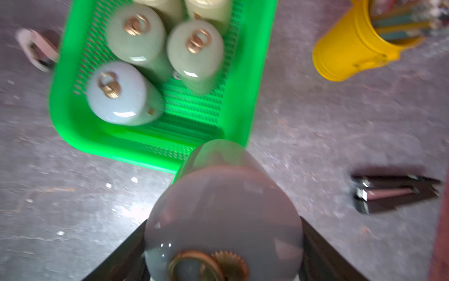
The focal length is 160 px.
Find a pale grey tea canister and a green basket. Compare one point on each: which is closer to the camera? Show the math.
Pale grey tea canister: at (125, 100), depth ≈ 21.4 cm
Green basket: at (155, 145), depth ≈ 25.2 cm
Compare the depths: 21.4 < 25.2
Answer: pale grey tea canister
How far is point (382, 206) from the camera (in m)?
0.286
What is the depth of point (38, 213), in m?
0.293
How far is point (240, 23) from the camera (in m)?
0.317
